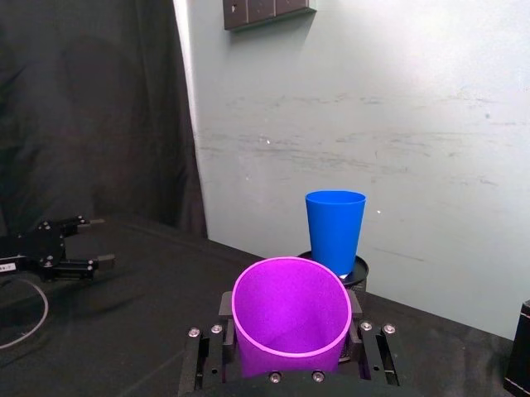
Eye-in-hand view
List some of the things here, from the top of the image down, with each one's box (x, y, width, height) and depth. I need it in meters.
- blue cup: [306, 190, 60, 86]; 0.321 m
- black mesh holder: [298, 251, 71, 55]; 0.331 m

